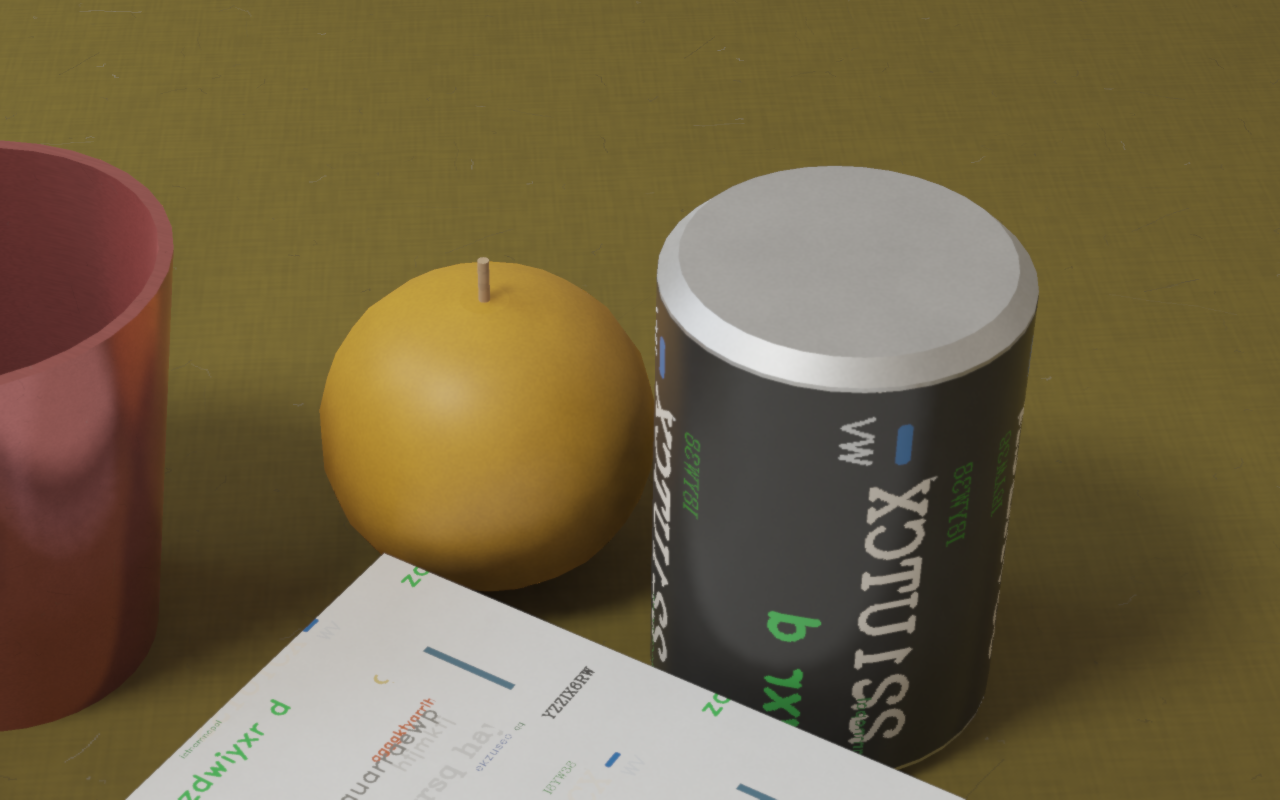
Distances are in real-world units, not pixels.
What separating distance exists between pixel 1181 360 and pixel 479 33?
0.834 feet

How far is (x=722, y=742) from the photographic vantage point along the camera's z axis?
0.488 meters

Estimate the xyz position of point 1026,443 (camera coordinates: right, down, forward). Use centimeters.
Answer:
(9.5, 1.1, 60.9)

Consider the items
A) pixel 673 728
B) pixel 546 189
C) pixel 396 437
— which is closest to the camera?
pixel 673 728

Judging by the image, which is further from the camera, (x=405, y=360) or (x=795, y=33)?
(x=795, y=33)

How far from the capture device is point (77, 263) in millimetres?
534

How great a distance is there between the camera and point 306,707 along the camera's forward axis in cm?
49.5

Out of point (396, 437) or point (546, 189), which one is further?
point (546, 189)

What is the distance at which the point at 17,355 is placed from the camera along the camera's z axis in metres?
0.550

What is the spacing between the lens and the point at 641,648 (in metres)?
0.549

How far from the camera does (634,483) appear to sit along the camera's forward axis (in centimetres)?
54.3

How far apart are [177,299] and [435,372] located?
0.155 metres

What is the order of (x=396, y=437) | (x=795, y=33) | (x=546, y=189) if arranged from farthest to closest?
(x=795, y=33), (x=546, y=189), (x=396, y=437)

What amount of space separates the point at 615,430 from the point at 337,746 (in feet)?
0.309

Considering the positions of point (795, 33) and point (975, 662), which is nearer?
point (975, 662)

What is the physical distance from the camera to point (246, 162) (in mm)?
709

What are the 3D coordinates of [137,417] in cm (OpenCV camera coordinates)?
(-10.1, 0.4, 49.5)

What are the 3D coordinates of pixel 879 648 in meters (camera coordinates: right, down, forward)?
(0.048, 0.049, 0.491)

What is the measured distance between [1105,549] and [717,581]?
0.127 m

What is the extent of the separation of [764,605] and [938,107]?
288 millimetres

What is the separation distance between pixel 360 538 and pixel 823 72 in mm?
251

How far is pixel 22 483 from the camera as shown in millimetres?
478

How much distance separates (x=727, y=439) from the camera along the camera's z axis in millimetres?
468
